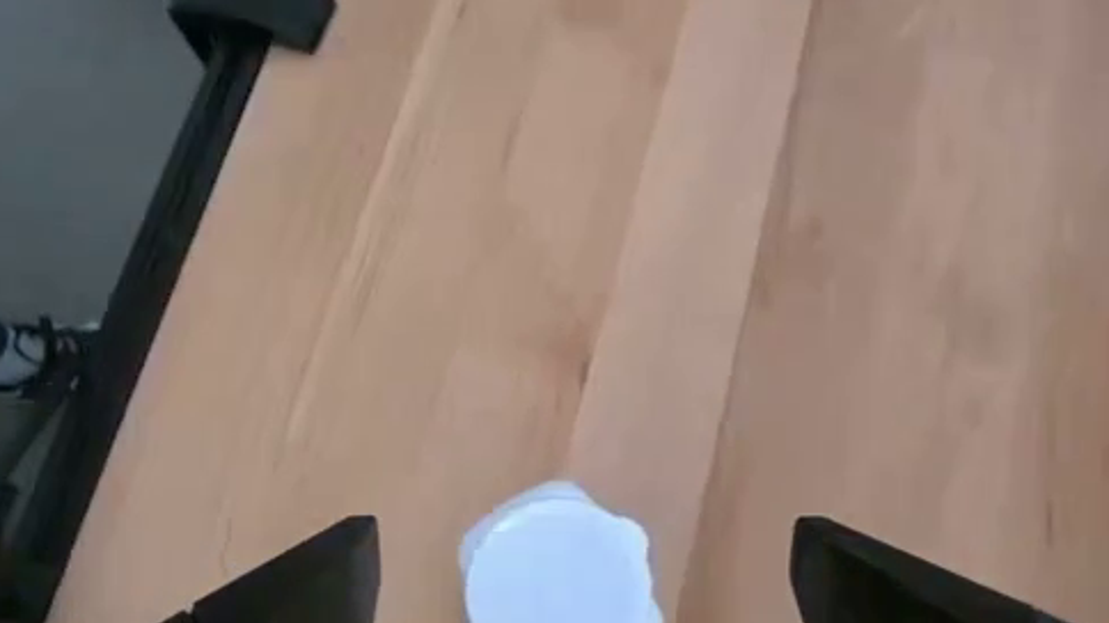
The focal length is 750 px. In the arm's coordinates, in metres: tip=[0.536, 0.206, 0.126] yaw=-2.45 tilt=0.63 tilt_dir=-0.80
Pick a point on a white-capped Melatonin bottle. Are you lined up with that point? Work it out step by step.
White-capped Melatonin bottle: at (564, 601)
Going straight down, the gripper lands at: (588, 566)
Gap right in the picture: about -0.006 m
Gap up in the picture: about -0.007 m
Picture right, in the arm's axes = (cos(yaw), sin(yaw)) = (cos(-2.45), sin(-2.45)) = (-0.770, -0.638)
Picture up, in the arm's axes = (-sin(yaw), cos(yaw)) = (0.638, -0.770)
Move = gap right * picture right + gap up * picture up = -0.006 * (-0.770, -0.638) + (-0.007) * (0.638, -0.770) = (0.000, 0.009) m
Goal = tip + move = (0.536, 0.206) + (0.000, 0.009) = (0.536, 0.215) m
Distance to move = sqrt(0.000^2 + 0.009^2) = 0.009 m
Lined up (within 0.02 m)? 0.009 < 0.02, so yes
